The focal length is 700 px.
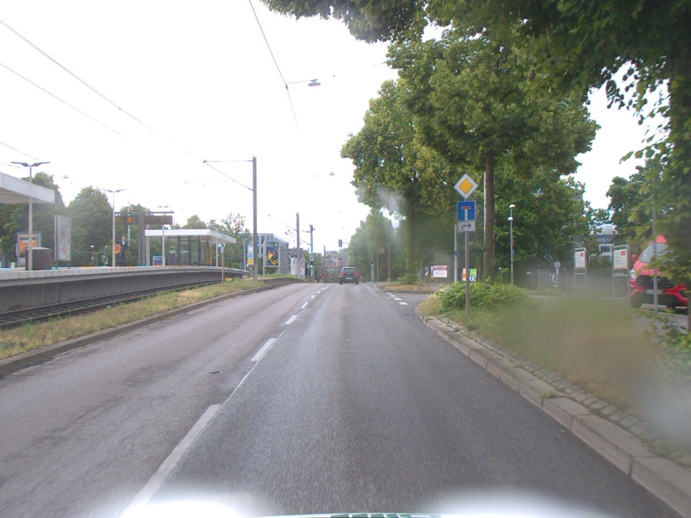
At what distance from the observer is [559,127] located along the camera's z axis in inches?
590

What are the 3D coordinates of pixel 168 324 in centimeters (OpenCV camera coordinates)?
(-427, 150, 1685)

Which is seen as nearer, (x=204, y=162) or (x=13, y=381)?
(x=13, y=381)

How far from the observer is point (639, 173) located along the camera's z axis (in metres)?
64.8

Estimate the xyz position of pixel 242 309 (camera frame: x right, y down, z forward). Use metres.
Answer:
(-3.20, 1.49, 21.65)

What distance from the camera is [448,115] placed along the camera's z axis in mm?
17298

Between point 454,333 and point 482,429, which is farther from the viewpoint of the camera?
point 454,333

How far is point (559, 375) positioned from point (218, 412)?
386 centimetres

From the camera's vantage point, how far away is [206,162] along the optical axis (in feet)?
139

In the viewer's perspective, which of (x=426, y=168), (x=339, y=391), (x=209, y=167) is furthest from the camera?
(x=209, y=167)

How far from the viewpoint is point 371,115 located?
137 ft

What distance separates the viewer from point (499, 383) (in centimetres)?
868

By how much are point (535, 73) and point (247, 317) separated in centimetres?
1182

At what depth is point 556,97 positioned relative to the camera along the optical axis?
9.83 metres

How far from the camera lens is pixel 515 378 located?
850 cm

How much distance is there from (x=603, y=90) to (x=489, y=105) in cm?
791

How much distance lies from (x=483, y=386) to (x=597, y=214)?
61.8m

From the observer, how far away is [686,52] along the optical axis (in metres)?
6.62

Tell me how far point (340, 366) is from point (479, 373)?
1922 mm

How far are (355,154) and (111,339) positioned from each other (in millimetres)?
26896

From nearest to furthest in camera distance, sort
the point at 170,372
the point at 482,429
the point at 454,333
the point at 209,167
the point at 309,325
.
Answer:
1. the point at 482,429
2. the point at 170,372
3. the point at 454,333
4. the point at 309,325
5. the point at 209,167

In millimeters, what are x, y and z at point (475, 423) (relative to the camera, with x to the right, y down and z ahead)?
(1225, 1476, 6575)

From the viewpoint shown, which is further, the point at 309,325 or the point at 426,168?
the point at 426,168
